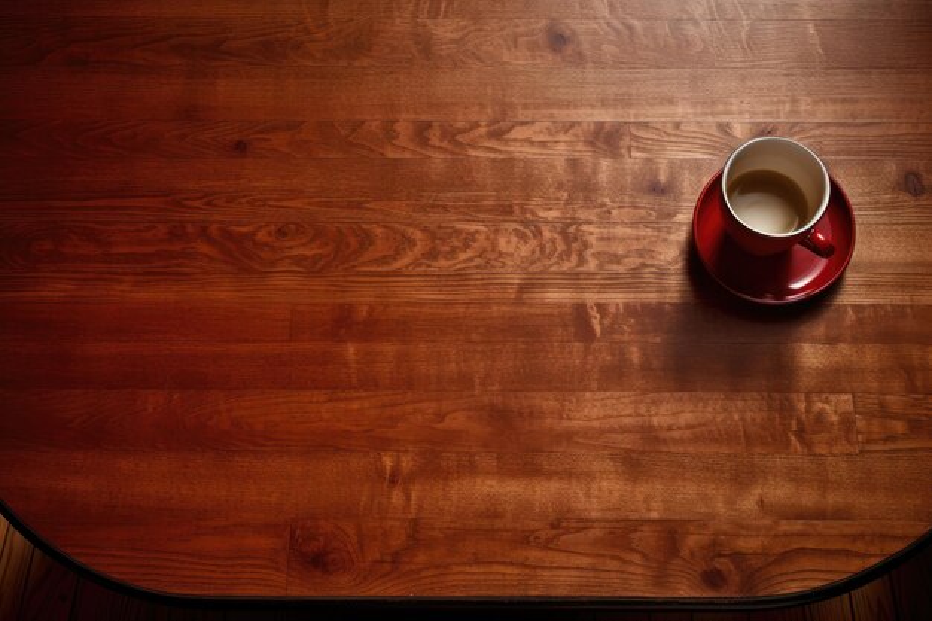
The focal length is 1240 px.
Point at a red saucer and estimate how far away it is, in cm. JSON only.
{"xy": [774, 268], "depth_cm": 107.9}
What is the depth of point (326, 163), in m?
1.14
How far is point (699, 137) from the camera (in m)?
1.13
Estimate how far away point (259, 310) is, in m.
1.10
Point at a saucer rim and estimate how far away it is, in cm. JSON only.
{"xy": [783, 300], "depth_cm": 107.0}
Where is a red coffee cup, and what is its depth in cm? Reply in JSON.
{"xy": [791, 170], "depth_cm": 105.7}
